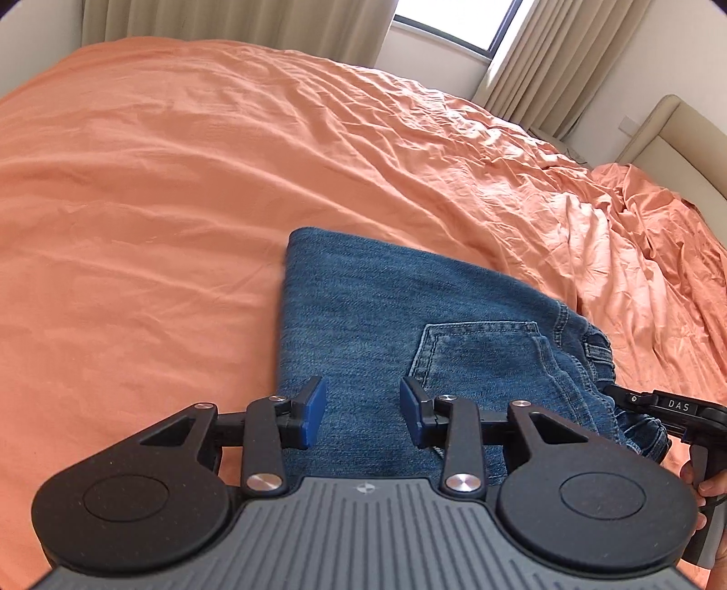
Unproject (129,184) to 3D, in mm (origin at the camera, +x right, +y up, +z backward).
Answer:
(-221, 108, -241)

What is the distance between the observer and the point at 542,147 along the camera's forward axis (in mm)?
906

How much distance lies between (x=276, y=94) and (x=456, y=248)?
0.399 meters

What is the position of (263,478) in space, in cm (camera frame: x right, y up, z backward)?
(-2.2, -3.7, -6.1)

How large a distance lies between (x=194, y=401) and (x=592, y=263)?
571mm

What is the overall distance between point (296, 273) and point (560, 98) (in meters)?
2.151

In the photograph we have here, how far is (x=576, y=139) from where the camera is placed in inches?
65.25

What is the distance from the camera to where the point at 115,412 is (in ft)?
0.471

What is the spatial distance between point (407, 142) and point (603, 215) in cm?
51.4

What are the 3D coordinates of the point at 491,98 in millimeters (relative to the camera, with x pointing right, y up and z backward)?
(658, 1093, -1497)

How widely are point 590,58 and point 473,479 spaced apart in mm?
2304

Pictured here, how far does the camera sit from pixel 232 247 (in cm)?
24.8

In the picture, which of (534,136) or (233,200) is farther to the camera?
(534,136)

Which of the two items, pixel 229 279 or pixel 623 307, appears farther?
pixel 623 307

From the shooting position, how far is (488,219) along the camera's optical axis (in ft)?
1.318

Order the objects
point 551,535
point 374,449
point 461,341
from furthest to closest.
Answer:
1. point 461,341
2. point 374,449
3. point 551,535

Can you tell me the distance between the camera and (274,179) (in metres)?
0.298

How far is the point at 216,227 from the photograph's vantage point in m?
0.251

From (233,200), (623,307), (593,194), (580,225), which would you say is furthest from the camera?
(593,194)

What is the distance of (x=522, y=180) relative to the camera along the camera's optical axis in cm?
56.7

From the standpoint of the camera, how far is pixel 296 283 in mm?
224

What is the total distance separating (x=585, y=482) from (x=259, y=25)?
1718mm

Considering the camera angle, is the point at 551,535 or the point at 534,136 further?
the point at 534,136
